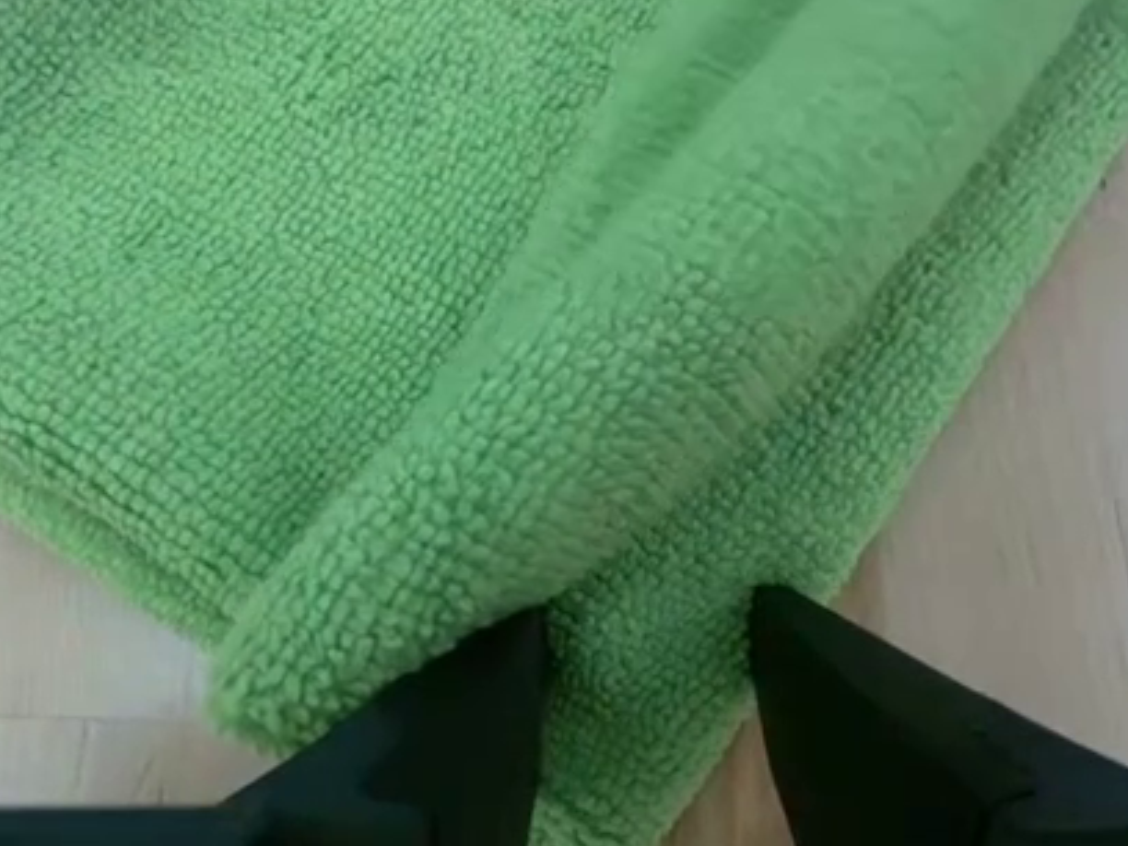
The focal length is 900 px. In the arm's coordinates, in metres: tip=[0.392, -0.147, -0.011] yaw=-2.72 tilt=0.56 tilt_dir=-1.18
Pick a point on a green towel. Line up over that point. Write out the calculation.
Green towel: at (631, 565)
Spot straight below the gripper: (640, 630)
Gap right in the image: about -0.001 m
Gap up in the image: about 0.007 m
Image right, in the arm's axes = (cos(yaw), sin(yaw)) = (cos(-2.72), sin(-2.72)) = (-0.912, -0.409)
Image up, in the arm's axes = (-sin(yaw), cos(yaw)) = (0.409, -0.912)
Move = gap right * image right + gap up * image up = -0.001 * (-0.912, -0.409) + 0.007 * (0.409, -0.912) = (0.004, -0.006) m
New position = tip + move = (0.392, -0.147) + (0.004, -0.006) = (0.396, -0.153) m
Length of the move = sqrt(0.004^2 + (-0.006)^2) = 0.007 m
Already lined up (within 0.02 m)? 0.007 < 0.02, so yes
